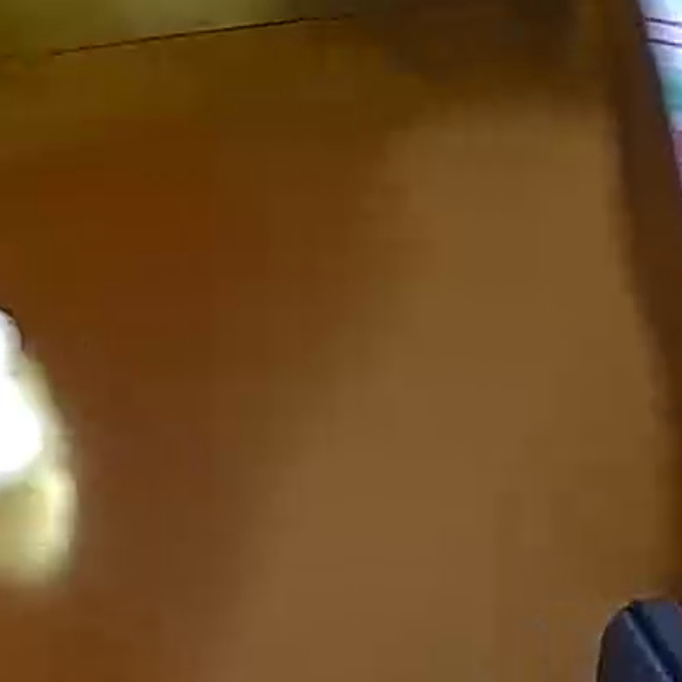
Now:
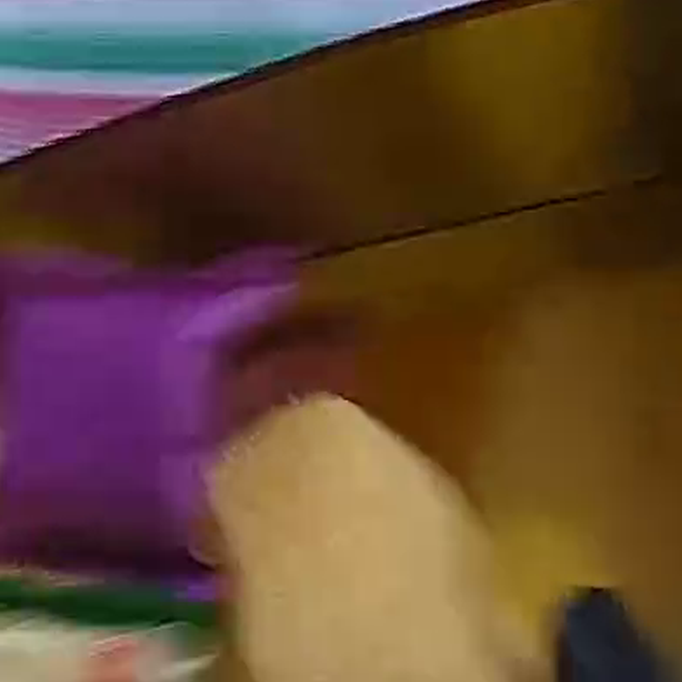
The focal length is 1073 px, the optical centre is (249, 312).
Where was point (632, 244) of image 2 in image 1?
[186, 63]
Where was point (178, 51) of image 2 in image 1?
out of view
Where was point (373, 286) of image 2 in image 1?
[41, 76]
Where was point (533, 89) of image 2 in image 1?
out of view
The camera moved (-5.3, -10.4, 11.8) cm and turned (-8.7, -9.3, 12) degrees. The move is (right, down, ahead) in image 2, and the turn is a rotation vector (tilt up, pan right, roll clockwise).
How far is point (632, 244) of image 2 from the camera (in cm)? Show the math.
Same point in image 1: (186, 63)
Lens distortion: too large to triangulate
Estimated depth: about 17.0 cm
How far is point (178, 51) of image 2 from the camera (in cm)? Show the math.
Same point in image 1: out of view, so can't triangulate
Estimated depth: about 23.9 cm
